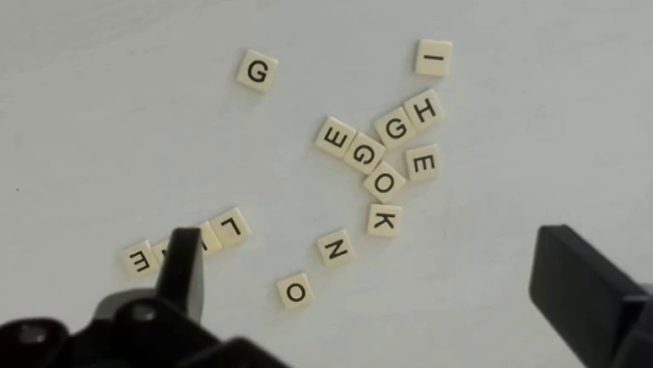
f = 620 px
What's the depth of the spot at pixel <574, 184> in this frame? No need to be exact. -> 377 millimeters
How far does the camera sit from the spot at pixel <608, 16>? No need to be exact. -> 356 millimeters
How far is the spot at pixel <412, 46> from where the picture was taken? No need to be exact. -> 344 millimeters
